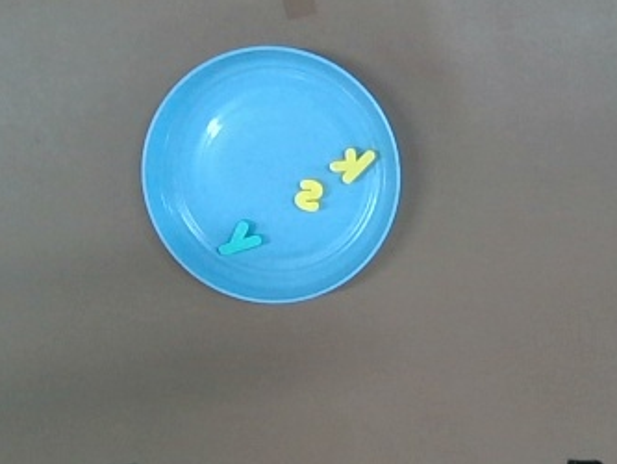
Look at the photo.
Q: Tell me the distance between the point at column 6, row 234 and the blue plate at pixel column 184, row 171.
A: around 16.0 cm
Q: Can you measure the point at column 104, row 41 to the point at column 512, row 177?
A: around 33.8 cm
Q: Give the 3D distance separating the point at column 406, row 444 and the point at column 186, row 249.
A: around 24.6 cm
